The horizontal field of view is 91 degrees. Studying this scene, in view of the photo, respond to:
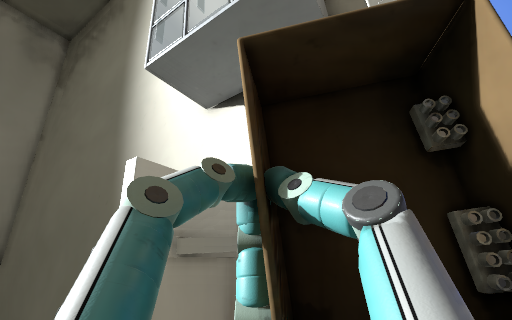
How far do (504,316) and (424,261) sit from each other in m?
0.130

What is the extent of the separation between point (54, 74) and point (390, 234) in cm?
176.7

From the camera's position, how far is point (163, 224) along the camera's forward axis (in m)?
0.072

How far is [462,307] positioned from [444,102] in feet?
0.453

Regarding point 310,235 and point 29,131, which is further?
point 29,131

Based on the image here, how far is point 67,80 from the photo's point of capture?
1.260m

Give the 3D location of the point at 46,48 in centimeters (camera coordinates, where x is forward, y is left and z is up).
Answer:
(135.6, 112.2, 59.7)

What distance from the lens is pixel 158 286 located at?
0.064m

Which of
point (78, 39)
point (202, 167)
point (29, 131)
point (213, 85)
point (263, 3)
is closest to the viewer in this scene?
point (202, 167)

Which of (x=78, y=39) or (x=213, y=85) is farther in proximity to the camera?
(x=78, y=39)

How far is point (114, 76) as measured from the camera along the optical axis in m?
0.937

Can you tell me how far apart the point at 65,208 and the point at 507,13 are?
41.45 inches

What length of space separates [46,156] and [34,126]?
254 millimetres

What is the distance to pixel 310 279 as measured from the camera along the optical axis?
0.152 m

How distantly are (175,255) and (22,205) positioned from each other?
1169mm

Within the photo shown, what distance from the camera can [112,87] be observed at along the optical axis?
91.6 centimetres

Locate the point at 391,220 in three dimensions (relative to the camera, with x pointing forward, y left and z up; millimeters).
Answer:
(69, -37, -17)

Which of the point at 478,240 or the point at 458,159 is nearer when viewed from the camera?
the point at 478,240

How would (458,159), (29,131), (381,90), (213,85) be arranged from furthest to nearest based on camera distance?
1. (29,131)
2. (213,85)
3. (381,90)
4. (458,159)

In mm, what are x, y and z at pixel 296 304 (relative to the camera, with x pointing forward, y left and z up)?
(149, -24, -85)

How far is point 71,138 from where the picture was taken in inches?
38.80

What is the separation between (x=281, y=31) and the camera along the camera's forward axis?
0.132 meters

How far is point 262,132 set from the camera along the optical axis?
0.530 feet
